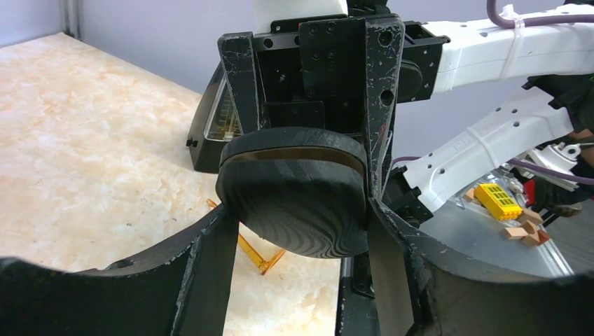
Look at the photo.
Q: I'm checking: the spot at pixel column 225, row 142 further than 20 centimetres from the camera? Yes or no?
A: yes
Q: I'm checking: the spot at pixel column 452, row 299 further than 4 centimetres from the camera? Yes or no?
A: yes
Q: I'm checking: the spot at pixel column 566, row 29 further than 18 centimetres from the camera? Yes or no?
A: yes
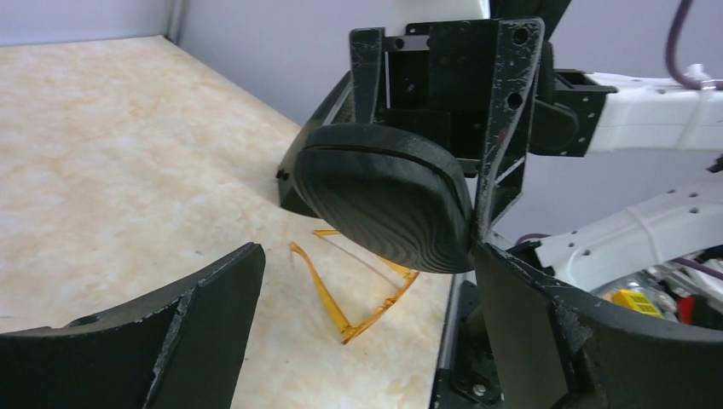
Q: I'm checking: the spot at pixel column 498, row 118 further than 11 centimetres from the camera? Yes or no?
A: yes
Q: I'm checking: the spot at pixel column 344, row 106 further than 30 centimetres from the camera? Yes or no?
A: yes
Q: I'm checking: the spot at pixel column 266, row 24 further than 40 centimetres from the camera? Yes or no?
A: yes
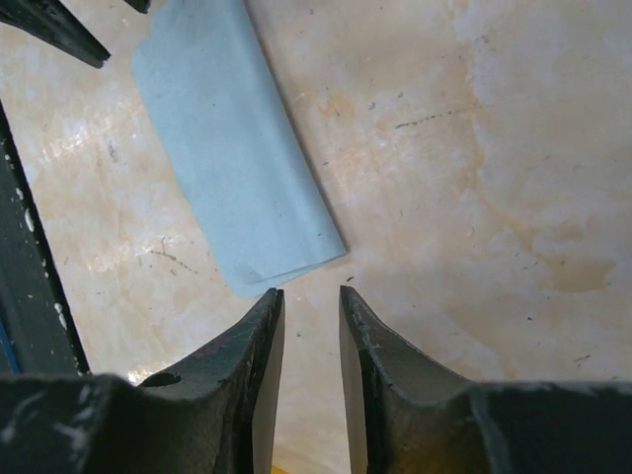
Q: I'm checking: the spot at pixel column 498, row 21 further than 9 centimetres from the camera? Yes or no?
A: yes
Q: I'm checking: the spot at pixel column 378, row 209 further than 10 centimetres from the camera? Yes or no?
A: yes
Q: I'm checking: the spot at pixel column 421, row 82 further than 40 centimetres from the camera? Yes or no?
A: no
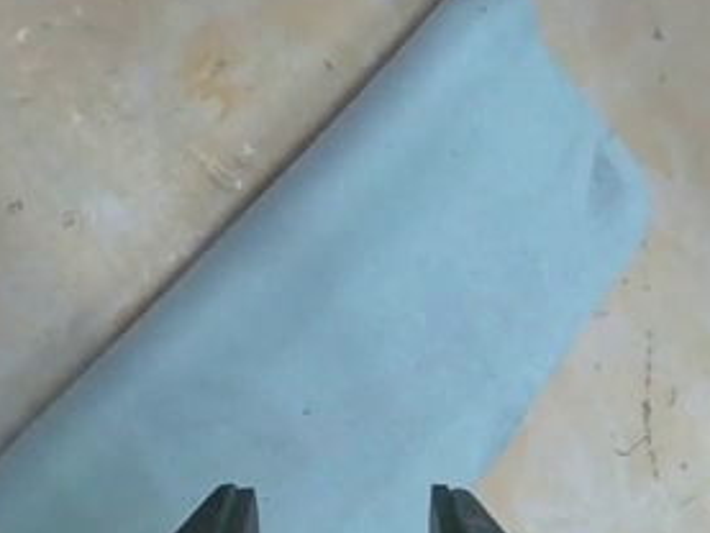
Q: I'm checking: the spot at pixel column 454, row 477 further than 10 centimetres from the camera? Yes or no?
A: yes
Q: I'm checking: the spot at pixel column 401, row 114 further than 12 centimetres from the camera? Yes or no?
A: yes
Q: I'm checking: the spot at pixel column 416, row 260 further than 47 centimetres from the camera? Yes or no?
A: no
